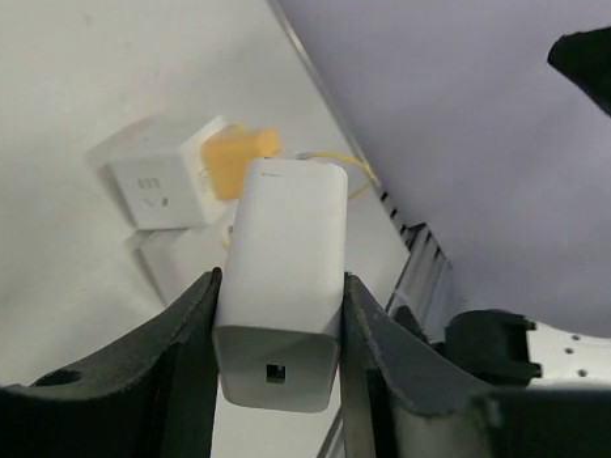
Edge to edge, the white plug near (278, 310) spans 29 millimeters.
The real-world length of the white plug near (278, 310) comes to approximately 72 millimeters.
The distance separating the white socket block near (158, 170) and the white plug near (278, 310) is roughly 228 millimeters.
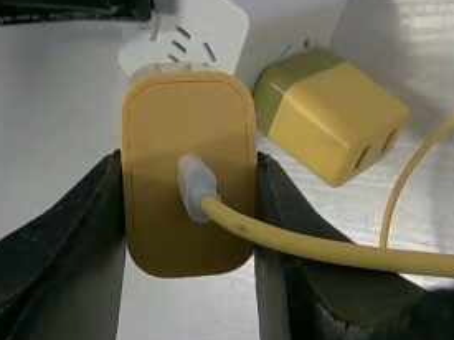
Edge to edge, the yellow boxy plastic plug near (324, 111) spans 52 millimeters.
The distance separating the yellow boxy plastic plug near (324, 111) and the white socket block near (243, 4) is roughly 46 millimeters.
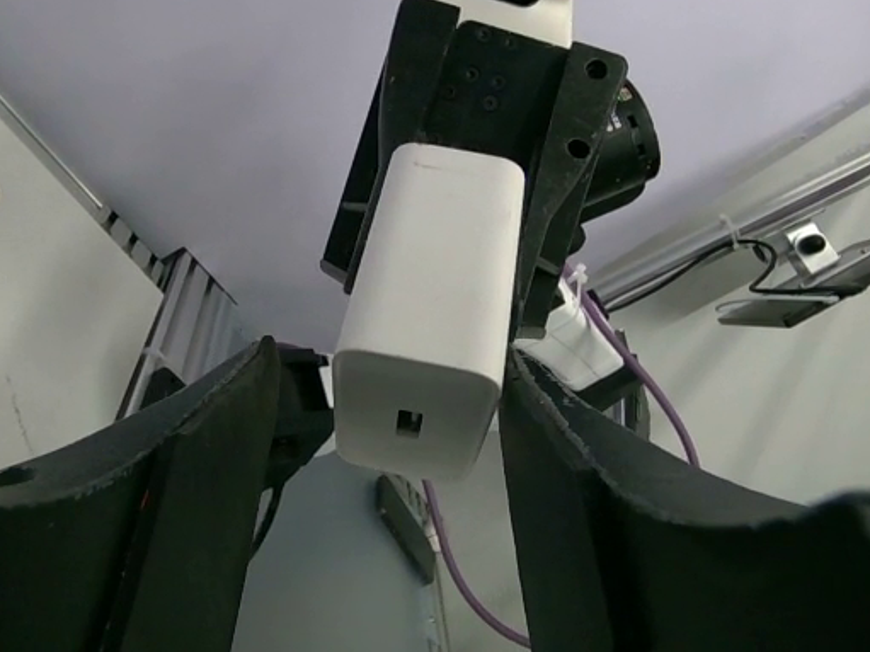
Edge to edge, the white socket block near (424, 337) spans 30 millimeters.
